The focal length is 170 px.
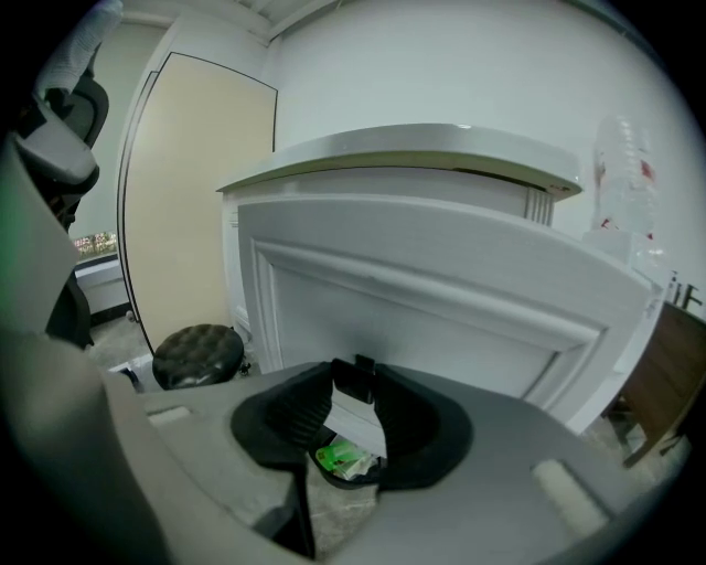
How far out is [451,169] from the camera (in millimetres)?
211

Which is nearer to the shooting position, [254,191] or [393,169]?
[393,169]

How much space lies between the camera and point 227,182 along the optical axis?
44.5cm

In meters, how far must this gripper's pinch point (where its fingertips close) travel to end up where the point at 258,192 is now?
0.526

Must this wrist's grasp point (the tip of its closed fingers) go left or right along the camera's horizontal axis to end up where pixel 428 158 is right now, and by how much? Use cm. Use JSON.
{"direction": "right", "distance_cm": 11.4}

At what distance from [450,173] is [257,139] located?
1.295 metres

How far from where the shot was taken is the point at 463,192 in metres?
0.212

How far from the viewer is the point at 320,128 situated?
75.7 cm

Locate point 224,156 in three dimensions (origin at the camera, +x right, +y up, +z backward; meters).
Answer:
(-0.764, 0.731, -0.688)

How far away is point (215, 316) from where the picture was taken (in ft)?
2.558

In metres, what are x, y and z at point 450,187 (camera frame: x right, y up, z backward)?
(0.148, 0.146, -0.219)

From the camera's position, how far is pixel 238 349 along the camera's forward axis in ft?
1.574

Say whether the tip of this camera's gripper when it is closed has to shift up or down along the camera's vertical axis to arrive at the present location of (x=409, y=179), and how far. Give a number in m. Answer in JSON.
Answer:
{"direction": "up", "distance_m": 0.221}

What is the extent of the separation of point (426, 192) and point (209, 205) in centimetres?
104.6

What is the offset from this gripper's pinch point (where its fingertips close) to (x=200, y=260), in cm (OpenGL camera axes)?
(-81.1, 15.9, -58.5)

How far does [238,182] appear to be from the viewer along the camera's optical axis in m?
0.420

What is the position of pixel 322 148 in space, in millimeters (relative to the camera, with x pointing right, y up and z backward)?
(-60, 242, -255)

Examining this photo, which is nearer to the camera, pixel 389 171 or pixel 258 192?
pixel 389 171

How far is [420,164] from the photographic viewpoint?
0.226 meters

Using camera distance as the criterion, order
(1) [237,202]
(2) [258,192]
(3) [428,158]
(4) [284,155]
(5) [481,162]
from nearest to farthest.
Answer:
(5) [481,162] → (3) [428,158] → (4) [284,155] → (2) [258,192] → (1) [237,202]

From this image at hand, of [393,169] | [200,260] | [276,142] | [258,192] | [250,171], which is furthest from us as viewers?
[276,142]

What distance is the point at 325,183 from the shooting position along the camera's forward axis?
316 millimetres

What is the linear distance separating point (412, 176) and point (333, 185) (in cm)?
15.4

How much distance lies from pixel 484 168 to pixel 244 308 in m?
0.823

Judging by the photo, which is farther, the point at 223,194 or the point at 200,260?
the point at 200,260

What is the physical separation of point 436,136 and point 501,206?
140 millimetres

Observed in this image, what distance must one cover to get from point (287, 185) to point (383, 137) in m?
0.265
